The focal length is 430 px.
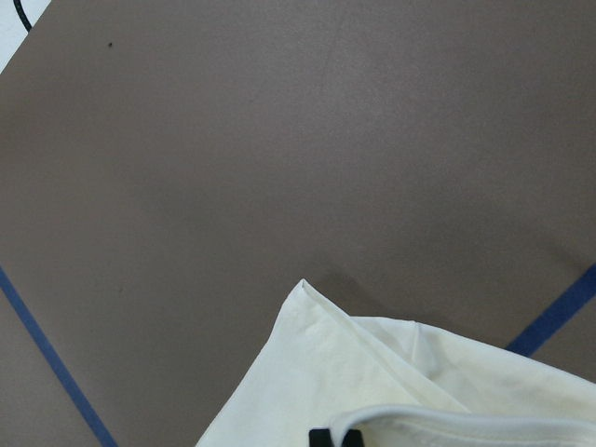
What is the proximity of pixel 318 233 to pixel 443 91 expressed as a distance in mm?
102

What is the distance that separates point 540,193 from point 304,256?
4.95 inches

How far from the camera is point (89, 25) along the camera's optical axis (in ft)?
1.061

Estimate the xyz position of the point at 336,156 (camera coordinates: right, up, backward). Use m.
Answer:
(0.022, 0.037, -0.247)

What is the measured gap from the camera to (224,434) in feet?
0.810

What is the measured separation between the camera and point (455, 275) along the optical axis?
0.719 ft

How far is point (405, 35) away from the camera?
0.793 feet

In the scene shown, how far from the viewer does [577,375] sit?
0.197 meters

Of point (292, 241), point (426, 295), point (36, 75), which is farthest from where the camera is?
point (36, 75)

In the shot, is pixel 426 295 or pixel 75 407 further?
pixel 75 407

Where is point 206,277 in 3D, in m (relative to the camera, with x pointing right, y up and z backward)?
(-0.058, -0.035, -0.267)

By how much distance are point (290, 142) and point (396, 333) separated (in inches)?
4.89

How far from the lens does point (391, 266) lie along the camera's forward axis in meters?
0.230

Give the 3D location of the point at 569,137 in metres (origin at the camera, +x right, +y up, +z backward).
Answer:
(0.131, 0.041, -0.209)

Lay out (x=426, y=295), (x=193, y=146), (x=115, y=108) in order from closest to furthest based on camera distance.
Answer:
(x=426, y=295)
(x=193, y=146)
(x=115, y=108)

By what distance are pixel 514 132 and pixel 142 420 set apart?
274mm

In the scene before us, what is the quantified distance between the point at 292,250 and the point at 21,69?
27.5cm

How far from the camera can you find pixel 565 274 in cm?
20.3

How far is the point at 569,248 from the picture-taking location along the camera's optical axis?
204 millimetres

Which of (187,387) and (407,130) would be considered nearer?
(407,130)

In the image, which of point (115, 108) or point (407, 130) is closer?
point (407, 130)

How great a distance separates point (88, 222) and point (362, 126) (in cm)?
20.2

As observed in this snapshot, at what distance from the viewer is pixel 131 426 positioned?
0.896ft
